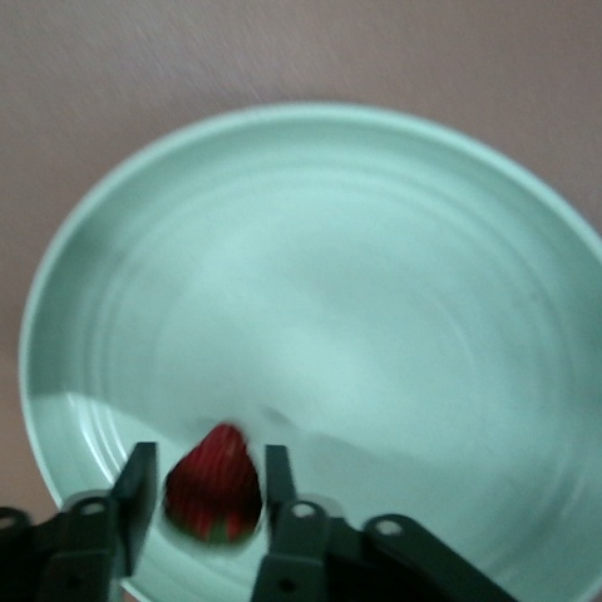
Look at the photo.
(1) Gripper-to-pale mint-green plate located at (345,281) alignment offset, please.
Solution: right: 4.5 centimetres; up: 7.1 centimetres
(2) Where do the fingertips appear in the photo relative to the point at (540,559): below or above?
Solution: above
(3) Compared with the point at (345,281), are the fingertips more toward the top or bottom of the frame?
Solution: bottom
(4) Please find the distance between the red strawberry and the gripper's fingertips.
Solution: roughly 3.1 centimetres
